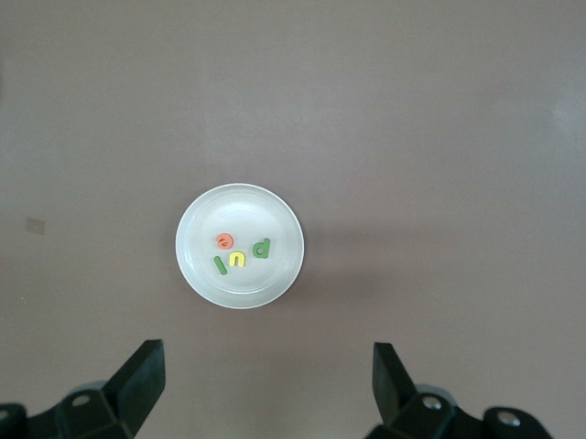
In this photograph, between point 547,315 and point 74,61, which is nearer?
point 74,61

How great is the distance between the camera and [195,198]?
0.561 m

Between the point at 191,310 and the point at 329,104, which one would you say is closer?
the point at 329,104

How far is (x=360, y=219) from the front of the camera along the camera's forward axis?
567 mm

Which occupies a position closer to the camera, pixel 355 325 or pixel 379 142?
pixel 379 142

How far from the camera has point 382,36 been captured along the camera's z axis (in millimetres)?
529

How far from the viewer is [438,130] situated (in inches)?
21.59

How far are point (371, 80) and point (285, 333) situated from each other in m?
0.427

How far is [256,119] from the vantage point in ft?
1.787

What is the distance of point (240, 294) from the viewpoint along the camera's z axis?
568 mm

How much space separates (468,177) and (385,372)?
0.510m

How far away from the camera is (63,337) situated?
592 millimetres

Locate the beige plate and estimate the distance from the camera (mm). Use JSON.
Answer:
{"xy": [240, 288], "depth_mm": 571}

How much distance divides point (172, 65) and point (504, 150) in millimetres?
531

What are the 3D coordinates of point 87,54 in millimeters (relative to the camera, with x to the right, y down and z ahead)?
(-314, -252, 530)

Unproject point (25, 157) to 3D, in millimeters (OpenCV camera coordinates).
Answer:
(-424, -99, 550)

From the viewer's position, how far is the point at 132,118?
543 mm

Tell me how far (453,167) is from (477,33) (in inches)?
7.98
